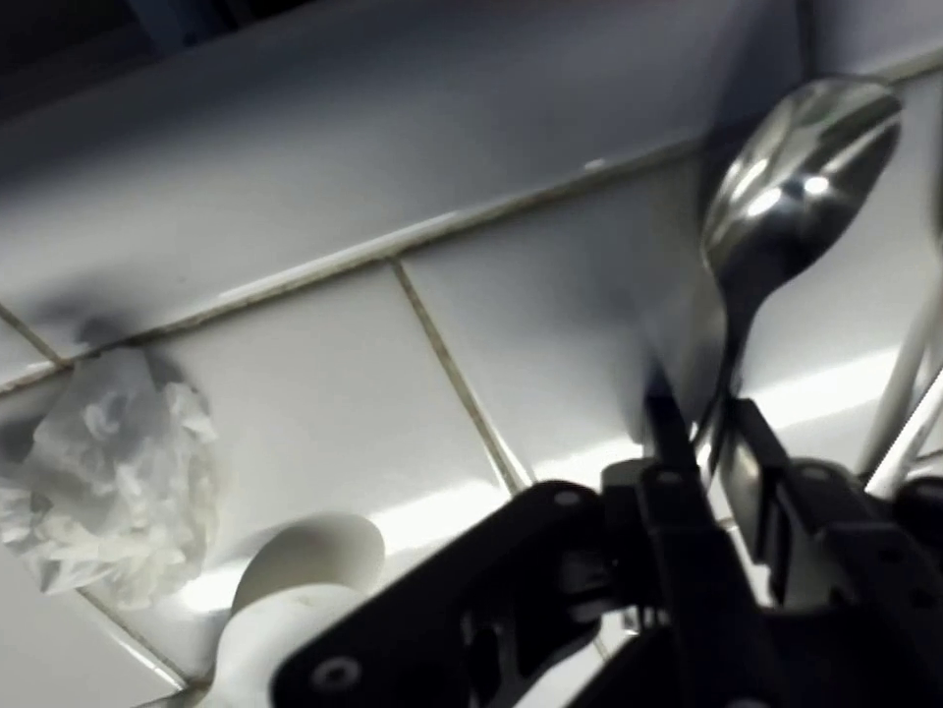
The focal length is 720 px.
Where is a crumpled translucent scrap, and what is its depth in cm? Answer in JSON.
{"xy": [117, 471], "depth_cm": 13.3}
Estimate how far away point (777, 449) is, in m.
0.140
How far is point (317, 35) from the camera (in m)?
0.122
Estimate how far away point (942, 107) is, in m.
0.138
